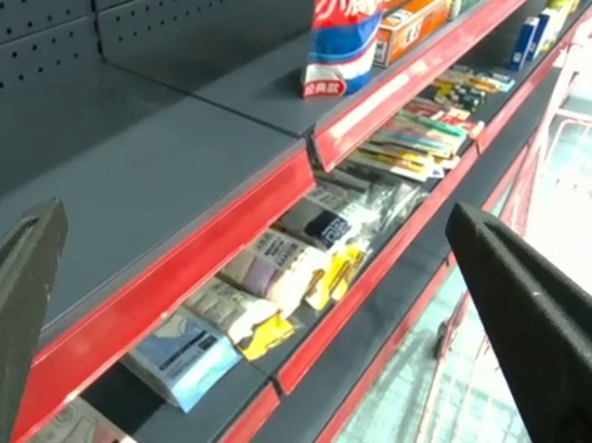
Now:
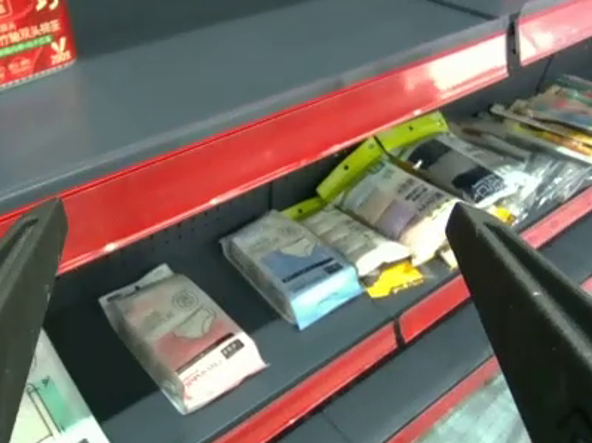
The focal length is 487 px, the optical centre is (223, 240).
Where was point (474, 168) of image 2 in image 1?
[321, 213]
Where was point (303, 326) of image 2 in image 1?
[188, 409]
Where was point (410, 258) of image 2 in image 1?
[278, 313]
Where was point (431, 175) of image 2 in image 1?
[285, 225]
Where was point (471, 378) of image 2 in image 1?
[358, 386]
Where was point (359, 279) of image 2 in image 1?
[235, 346]
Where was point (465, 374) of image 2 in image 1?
[352, 383]
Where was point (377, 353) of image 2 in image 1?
[262, 415]
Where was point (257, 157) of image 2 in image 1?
[76, 365]
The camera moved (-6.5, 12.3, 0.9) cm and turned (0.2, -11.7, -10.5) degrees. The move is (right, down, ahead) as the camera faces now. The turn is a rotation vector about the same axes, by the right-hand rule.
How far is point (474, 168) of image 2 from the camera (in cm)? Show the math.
Same point in image 1: (321, 213)
Lens distortion: small
Without the rotation = (321, 213) rotated by (-0.2, 11.7, 10.5) degrees = (433, 242)
Parallax in y = 242 - 168 = 74 px
Pixels from centre = 242 - 240 = 2 px
Depth = (focal length * move down - pixels from centre * move ahead) / parallax = (487 * 12.3 - 2 * 0.9) / 74 = (5990.1 - 1.8) / 74 = 5988.3 / 74 = 80.9 cm
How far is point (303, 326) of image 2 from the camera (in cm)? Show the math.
Same point in image 1: (188, 409)
Lens distortion: small
Without the rotation = (188, 409) rotated by (-0.2, 11.7, 10.5) degrees = (257, 411)
Parallax in y = 411 - 326 = 85 px
Pixels from centre = 411 - 240 = 171 px
Depth = (focal length * move down - pixels from centre * move ahead) / parallax = (487 * 12.3 - 171 * 0.9) / 85 = (5990.1 - 153.9) / 85 = 5836.2 / 85 = 68.7 cm
